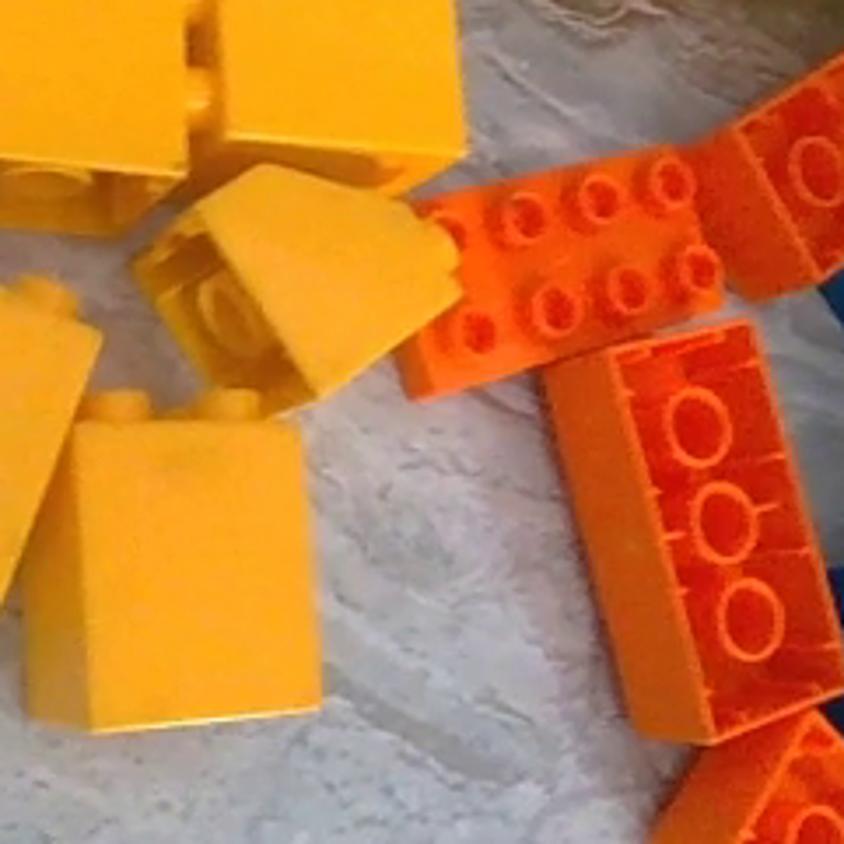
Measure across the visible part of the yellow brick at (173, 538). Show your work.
True size: about 3.8 cm
Endpoints: (173, 418), (173, 723)
Apparent size = 723 - 418 = 305 px
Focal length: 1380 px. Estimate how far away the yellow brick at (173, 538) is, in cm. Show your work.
Distance = focal length * true size / apparent size = 1380 * 3.8 / 305 = 17.2 cm
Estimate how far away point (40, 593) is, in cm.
18.4
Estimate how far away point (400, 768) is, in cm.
21.5
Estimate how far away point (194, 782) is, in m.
0.202
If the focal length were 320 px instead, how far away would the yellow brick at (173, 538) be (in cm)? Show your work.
Distance = focal length * true size / apparent size = 320 * 3.8 / 305 = 4.0 cm
